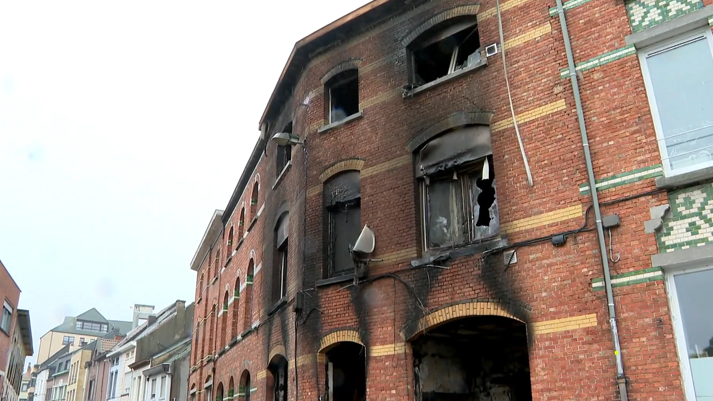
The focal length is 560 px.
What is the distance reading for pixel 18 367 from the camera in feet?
146

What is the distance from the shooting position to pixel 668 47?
342 inches

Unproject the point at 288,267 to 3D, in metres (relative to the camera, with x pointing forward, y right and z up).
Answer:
(13.64, -1.64, -1.63)

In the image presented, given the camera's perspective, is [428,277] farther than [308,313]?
No

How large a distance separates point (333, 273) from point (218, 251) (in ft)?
48.4

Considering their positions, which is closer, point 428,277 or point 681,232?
point 681,232

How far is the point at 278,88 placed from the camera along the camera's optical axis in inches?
627

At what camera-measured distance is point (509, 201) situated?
959 centimetres

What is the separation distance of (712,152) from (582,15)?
3.17 metres

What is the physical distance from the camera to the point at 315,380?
11424 millimetres

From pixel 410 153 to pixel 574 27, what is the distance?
12.0 ft

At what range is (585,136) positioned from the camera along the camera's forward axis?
8897 millimetres

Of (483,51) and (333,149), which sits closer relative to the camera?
(483,51)

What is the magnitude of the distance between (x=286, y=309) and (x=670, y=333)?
8.20 metres

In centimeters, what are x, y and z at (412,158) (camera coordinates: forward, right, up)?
(1122, 110, 84)

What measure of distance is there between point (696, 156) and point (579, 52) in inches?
101

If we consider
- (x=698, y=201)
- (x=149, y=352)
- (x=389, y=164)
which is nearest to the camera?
(x=698, y=201)

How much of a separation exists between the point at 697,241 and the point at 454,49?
6266 mm

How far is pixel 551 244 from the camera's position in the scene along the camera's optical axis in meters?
8.86

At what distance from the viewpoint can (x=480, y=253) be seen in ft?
31.5

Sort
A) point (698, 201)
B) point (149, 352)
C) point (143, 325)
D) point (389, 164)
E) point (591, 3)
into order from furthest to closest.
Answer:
point (143, 325)
point (149, 352)
point (389, 164)
point (591, 3)
point (698, 201)

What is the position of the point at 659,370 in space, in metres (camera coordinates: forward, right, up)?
(7.43, 3.96, -2.23)

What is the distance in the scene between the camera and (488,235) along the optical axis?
9.96 meters
